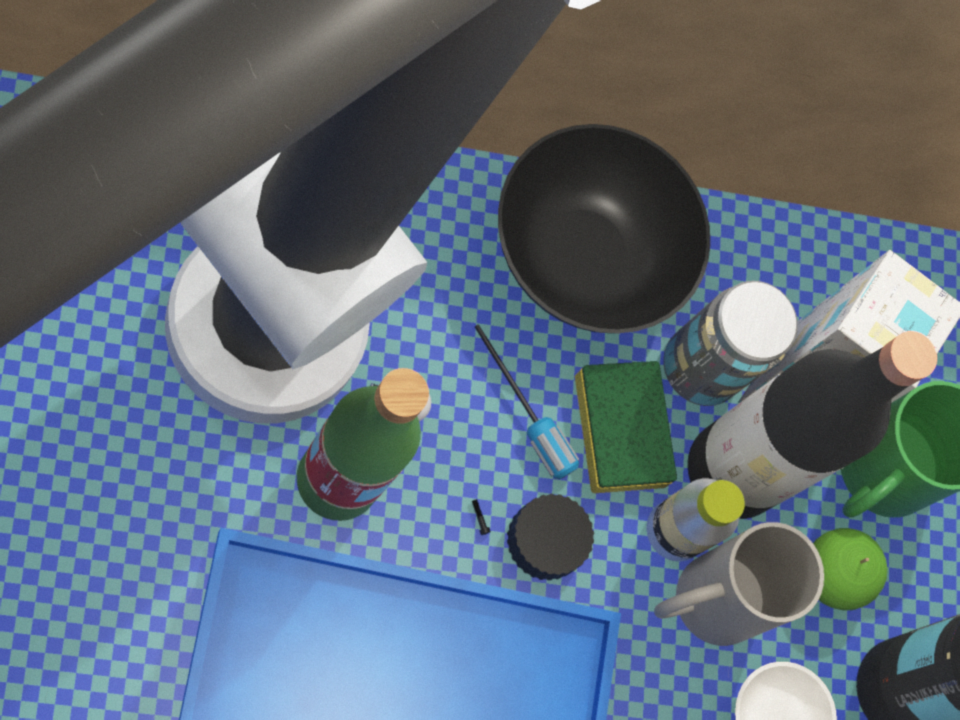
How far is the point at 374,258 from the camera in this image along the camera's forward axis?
3.929 feet

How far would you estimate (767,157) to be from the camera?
1884mm

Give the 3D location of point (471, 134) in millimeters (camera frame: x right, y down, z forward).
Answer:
(-8, -215, 1884)

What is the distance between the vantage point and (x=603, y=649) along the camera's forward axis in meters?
1.398

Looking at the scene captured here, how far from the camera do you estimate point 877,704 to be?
1418mm

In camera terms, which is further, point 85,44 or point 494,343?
point 85,44

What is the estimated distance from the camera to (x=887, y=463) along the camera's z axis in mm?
1423

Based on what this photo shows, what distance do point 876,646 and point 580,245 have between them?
1.210ft

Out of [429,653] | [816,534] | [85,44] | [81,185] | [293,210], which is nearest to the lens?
[81,185]

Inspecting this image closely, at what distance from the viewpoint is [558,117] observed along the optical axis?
183.4 cm

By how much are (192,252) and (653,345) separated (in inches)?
13.88

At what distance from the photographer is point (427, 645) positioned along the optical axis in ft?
4.514

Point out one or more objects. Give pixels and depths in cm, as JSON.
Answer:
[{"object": "jar", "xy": [730, 343], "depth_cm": 137.0}, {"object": "bottle", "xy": [363, 446], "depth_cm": 123.8}]

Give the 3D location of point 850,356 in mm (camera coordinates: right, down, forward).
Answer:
(239, -2, 1272)

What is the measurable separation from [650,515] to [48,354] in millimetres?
446

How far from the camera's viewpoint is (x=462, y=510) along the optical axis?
4.635 feet

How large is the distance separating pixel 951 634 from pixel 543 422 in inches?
12.60

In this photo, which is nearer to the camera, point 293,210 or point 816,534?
point 293,210
